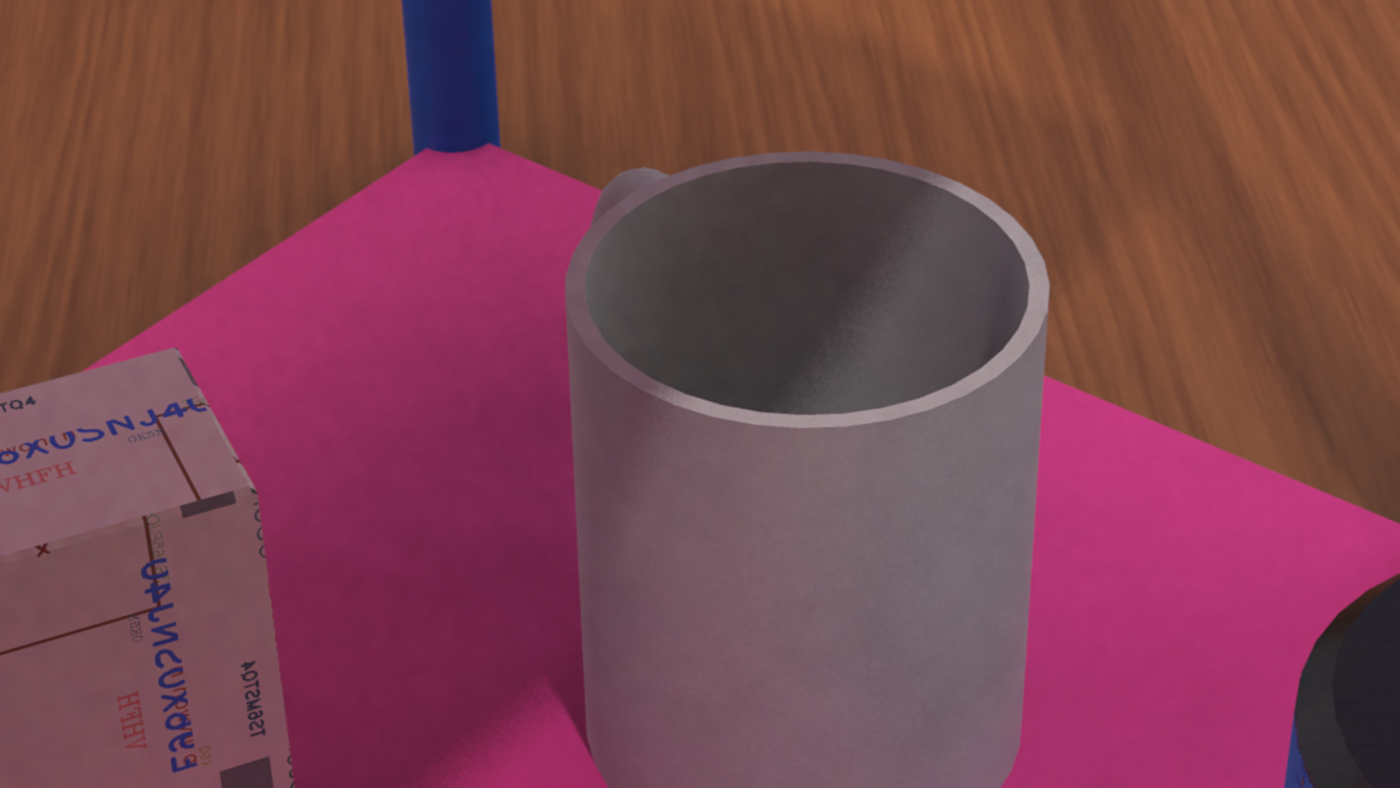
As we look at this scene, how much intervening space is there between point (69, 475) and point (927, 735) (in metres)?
0.139

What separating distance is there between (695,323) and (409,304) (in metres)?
0.125

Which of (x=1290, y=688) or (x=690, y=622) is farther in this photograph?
(x=1290, y=688)

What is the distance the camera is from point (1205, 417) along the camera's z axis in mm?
608

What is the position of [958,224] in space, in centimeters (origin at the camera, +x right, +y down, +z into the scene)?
(4.1, -2.7, 49.5)

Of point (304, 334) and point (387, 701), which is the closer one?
point (387, 701)

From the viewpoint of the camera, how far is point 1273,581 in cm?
55.3

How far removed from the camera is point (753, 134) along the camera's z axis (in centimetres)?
69.3

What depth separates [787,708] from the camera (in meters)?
0.477

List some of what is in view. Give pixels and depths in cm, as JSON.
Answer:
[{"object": "mug", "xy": [804, 528], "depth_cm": 45.6}]

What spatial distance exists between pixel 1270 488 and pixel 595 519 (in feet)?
0.501

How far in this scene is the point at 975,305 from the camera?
0.500m

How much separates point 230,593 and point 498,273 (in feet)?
0.655

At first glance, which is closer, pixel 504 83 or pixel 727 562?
pixel 727 562

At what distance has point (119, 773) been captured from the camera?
1.485ft

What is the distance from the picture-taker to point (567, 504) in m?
0.574

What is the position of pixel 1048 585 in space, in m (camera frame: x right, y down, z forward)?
(0.062, 0.034, 0.553)

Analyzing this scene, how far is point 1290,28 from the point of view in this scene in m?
0.727
